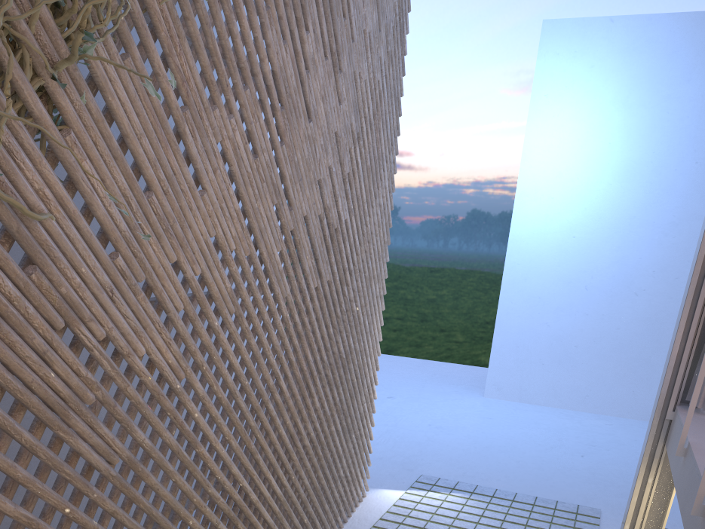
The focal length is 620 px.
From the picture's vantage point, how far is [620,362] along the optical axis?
836 cm

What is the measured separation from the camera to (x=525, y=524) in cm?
446

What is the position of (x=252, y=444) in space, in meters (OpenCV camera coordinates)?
(-0.43, 0.73, 2.59)

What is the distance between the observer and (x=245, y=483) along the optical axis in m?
2.53

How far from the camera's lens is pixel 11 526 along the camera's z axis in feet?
4.58

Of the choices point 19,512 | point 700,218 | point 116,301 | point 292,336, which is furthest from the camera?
point 700,218

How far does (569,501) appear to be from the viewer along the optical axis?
16.5ft

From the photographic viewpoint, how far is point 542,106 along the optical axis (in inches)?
349

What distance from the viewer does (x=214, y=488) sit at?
2.27 metres

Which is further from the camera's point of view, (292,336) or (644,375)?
(644,375)

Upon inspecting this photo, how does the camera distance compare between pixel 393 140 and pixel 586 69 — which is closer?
pixel 393 140

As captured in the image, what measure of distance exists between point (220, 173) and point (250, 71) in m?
0.63

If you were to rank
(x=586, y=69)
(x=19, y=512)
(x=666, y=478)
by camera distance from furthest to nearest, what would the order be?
(x=586, y=69) > (x=666, y=478) > (x=19, y=512)

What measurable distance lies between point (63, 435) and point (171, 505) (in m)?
0.61

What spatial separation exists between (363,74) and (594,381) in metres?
6.08

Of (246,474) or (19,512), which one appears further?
(246,474)

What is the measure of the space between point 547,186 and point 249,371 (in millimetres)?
6954

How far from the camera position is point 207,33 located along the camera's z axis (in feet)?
7.41

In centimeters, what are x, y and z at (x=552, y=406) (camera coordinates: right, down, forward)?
(279, 187, 865)

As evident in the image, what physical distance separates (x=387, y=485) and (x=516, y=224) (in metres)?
4.77

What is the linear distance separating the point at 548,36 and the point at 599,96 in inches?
36.0

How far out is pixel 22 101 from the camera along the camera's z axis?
151 cm

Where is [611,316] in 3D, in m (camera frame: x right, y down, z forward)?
(3.34, 0.65, 8.43)
